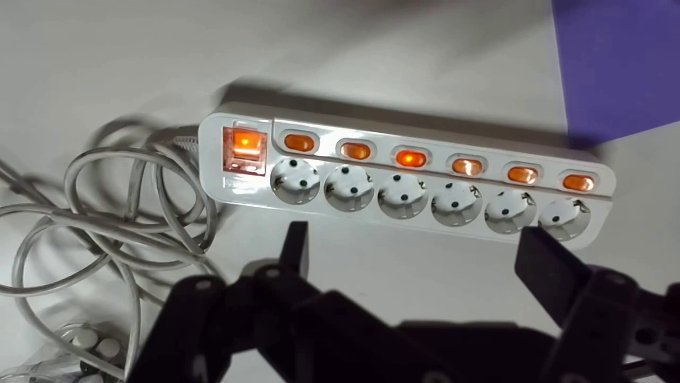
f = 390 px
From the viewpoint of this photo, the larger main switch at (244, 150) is 29.2 cm away.
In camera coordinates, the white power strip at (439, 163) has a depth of 29.3 cm.
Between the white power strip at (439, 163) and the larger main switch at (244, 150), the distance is 14.6 cm.
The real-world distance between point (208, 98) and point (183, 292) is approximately 24.4 cm.
